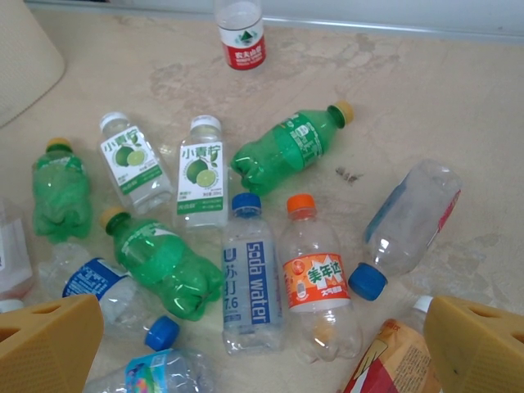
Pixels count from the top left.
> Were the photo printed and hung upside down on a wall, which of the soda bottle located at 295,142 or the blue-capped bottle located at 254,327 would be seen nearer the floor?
The soda bottle
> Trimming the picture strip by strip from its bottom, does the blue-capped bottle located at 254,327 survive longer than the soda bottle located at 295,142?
No
